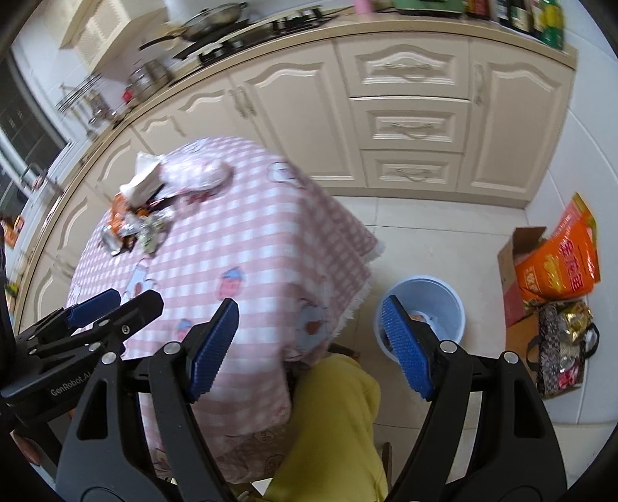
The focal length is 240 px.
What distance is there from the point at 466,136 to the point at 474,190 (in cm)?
29.7

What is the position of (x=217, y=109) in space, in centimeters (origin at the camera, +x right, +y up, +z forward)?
(-39.0, 53.9, 84.1)

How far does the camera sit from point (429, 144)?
2.436 feet

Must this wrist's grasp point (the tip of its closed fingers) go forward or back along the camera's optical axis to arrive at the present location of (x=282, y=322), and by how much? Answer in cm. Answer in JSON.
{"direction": "forward", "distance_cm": 4.9}

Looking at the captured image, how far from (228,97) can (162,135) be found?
544mm

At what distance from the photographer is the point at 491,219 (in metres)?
0.854

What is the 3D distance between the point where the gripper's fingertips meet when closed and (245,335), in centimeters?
7.6

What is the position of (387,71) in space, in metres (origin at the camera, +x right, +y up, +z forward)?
(0.232, 0.505, 0.565)

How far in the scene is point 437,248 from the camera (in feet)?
2.891

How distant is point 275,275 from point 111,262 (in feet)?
1.079

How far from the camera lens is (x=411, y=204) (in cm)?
102.5

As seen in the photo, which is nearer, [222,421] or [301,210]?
[222,421]

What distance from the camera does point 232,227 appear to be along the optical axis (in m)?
0.239

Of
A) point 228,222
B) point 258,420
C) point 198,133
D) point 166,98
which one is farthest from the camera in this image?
point 198,133

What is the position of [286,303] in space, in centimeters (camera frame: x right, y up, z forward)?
(-1.9, -5.2, 18.7)

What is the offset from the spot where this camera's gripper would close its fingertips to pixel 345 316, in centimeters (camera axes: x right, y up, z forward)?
(6.4, -11.1, 30.1)

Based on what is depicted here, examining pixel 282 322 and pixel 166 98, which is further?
pixel 166 98

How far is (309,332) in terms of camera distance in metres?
0.240

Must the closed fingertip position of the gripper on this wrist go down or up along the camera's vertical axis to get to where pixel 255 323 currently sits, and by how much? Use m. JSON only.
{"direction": "down", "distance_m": 0.029}

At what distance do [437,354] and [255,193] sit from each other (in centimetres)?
23.5

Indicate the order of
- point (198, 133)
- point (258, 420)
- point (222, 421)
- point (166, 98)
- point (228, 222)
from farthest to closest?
point (198, 133)
point (166, 98)
point (228, 222)
point (258, 420)
point (222, 421)

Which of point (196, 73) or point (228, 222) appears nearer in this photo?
point (228, 222)

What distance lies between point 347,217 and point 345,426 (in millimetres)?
343

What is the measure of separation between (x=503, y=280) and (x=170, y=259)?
1.010 m

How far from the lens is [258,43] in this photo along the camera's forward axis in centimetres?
62.1

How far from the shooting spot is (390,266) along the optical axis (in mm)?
910

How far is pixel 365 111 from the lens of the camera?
714 mm
